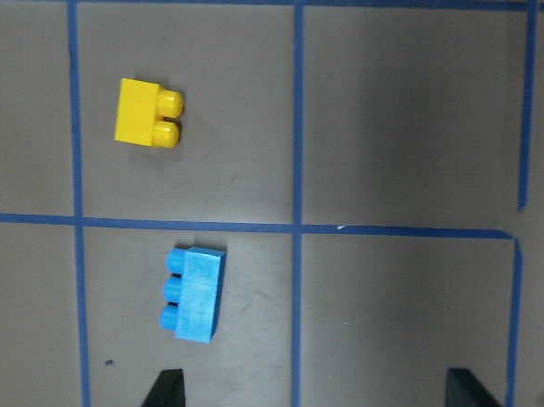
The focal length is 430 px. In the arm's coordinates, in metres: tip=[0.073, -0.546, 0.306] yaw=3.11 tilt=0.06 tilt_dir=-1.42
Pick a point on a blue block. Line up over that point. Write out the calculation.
Blue block: at (195, 287)
Spot straight below the gripper: (301, 260)
Gap right in the picture ≈ -0.112 m
Gap up in the picture ≈ -0.023 m
Picture right, in the arm's axes = (cos(yaw), sin(yaw)) = (cos(3.11), sin(3.11)) = (-1.000, 0.032)
Picture up, in the arm's axes = (-sin(yaw), cos(yaw)) = (-0.032, -1.000)
Move = gap right × picture right + gap up × picture up = -0.112 × (-1.000, 0.032) + (-0.023) × (-0.032, -1.000) = (0.113, 0.019) m
Target = tip + move = (0.073, -0.546) + (0.113, 0.019) = (0.186, -0.527) m
Length of the move = √(0.113² + 0.019²) = 0.115 m
Lined up before moving (within 0.02 m)? 0.115 ≥ 0.02, so no
